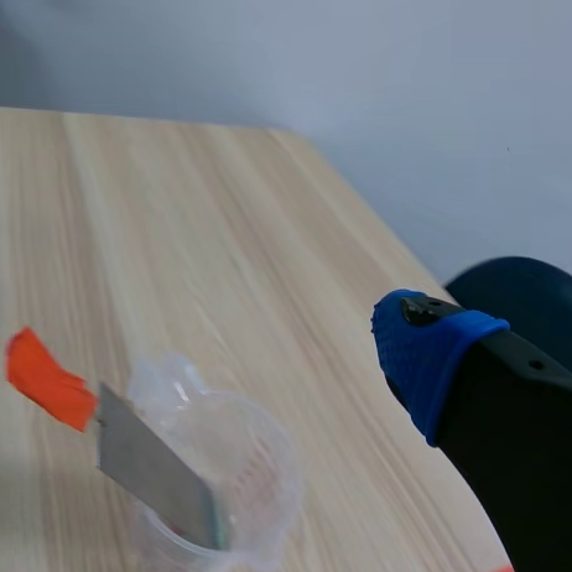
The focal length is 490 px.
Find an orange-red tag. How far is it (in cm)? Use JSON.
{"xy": [35, 372], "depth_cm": 17.4}
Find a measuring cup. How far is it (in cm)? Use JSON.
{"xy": [225, 436], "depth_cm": 29.4}
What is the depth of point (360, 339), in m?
0.470
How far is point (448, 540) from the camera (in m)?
0.339
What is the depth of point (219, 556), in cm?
21.5
